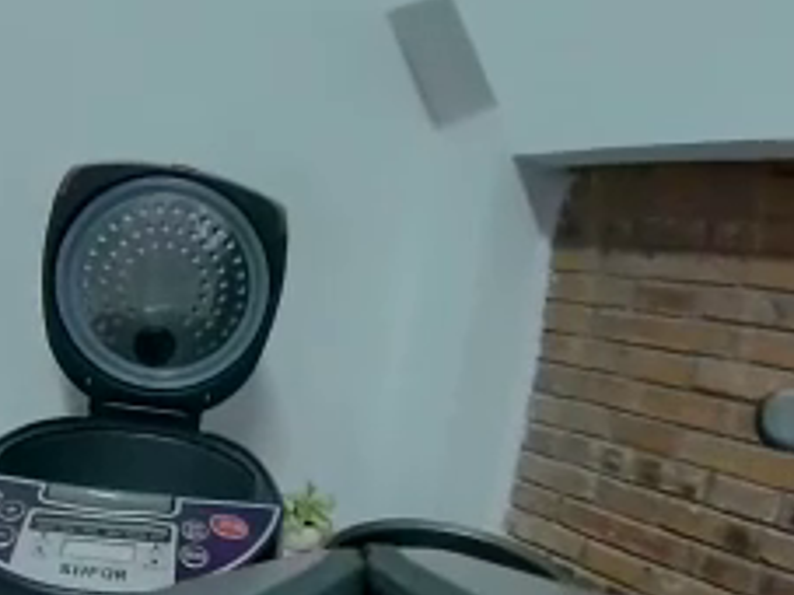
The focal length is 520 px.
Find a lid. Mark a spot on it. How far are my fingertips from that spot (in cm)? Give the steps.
Where the fingertips would meet: at (393, 549), depth ~ 11.0 cm
Lid: at (162, 264), depth ~ 55.7 cm
Ahead = object depth - fingertip depth = 55.7 - 11.0 = 44.7 cm
Right of the fingertips ~ -22.1 cm
Down from the fingertips ~ -10.1 cm
Total distance = sqrt(ahead**2 + right**2 + down**2) = sqrt(44.7**2 + (-22.1)**2 + (-10.1)**2) = 50.9 cm
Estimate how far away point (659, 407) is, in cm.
80.3
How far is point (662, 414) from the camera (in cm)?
79.8
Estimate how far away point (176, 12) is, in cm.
64.0
